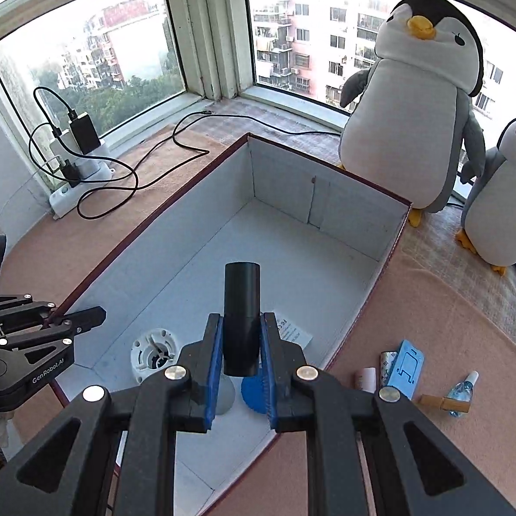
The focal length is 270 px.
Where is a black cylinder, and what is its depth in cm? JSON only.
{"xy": [242, 316], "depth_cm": 11.5}
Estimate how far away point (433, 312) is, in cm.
24.5
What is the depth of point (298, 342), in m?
0.23
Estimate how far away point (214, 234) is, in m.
0.33
